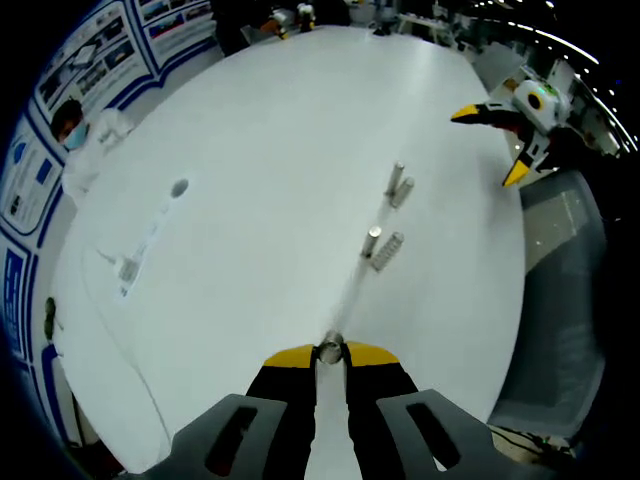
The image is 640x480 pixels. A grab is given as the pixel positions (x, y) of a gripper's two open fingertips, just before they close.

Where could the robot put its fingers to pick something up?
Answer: [[384, 165], [414, 189]]

